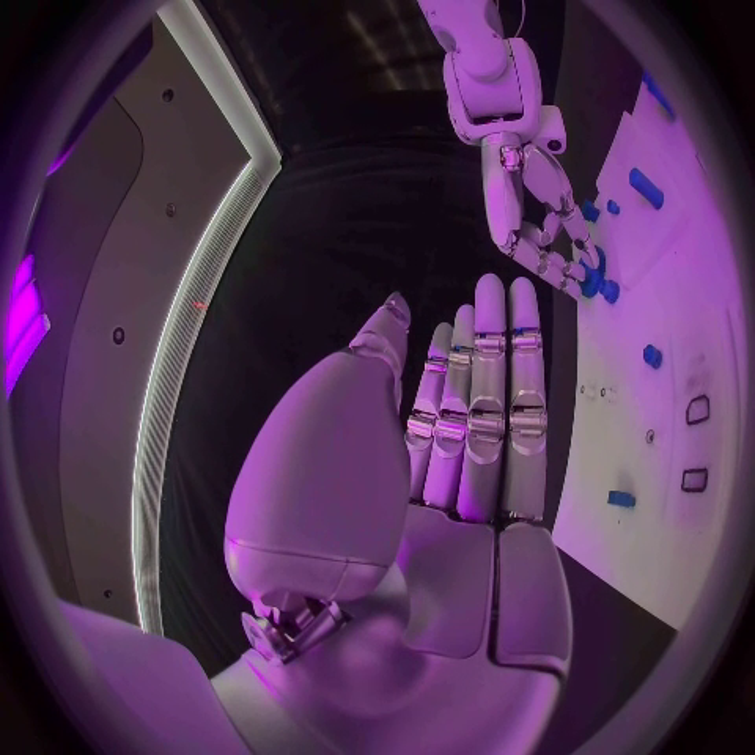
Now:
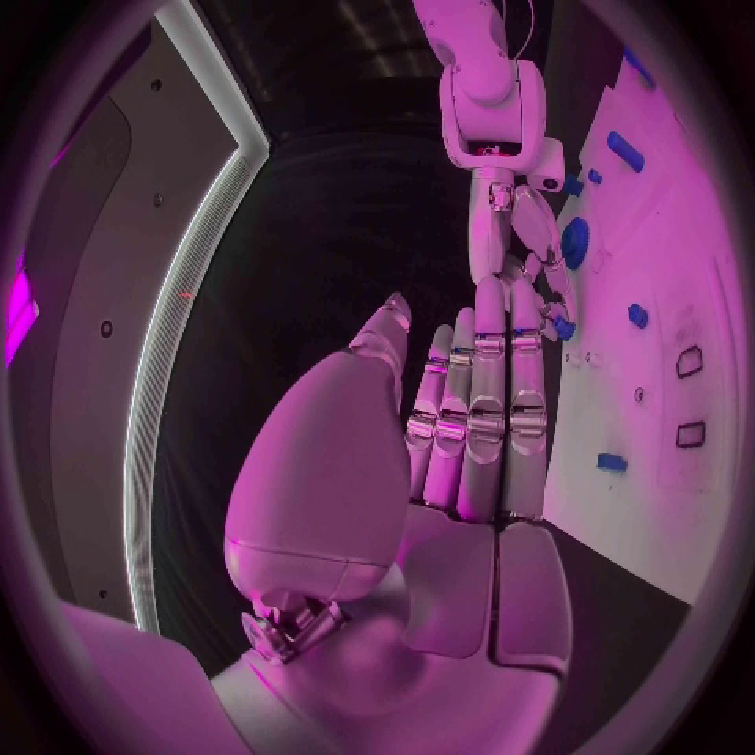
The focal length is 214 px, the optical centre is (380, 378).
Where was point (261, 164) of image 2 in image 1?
[274, 176]
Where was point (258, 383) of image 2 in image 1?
[270, 397]
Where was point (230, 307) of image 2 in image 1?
[242, 319]
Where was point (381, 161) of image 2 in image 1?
[393, 176]
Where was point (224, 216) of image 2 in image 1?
[236, 227]
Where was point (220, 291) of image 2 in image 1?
[232, 303]
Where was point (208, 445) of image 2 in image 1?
[218, 456]
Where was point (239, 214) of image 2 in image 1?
[251, 226]
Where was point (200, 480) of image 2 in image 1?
[209, 489]
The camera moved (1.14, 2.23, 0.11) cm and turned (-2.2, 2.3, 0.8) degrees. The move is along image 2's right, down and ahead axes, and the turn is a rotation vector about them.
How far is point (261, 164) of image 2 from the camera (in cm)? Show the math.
In image 1: (274, 176)
Lens distortion: too large to triangulate
Estimated depth ≈ 108.4 cm
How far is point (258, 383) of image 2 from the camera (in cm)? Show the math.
In image 1: (270, 397)
Lens distortion: too large to triangulate
Estimated depth ≈ 75.2 cm
